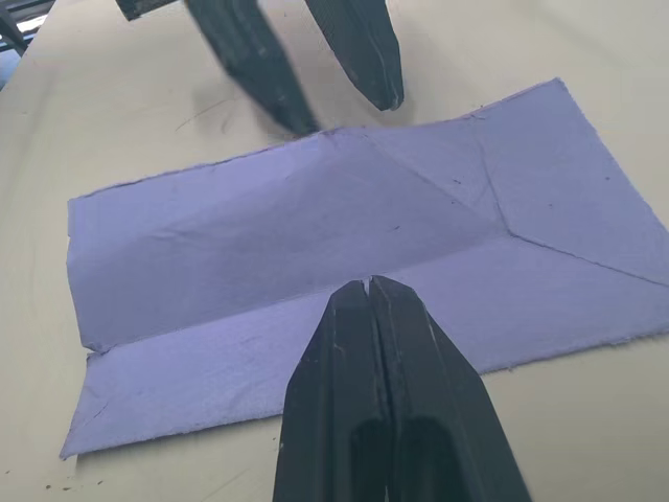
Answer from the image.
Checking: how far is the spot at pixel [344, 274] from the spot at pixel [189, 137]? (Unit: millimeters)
About 101mm apart.
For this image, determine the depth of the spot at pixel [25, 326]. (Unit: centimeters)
The spot at pixel [25, 326] sits about 12.7cm away.
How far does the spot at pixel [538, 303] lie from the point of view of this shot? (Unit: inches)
Around 3.8in.
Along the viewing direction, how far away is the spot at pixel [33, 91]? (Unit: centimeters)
Around 21.7cm.
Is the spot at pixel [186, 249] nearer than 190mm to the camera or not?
Yes.
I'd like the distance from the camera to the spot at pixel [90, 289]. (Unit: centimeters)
11.1cm from the camera.
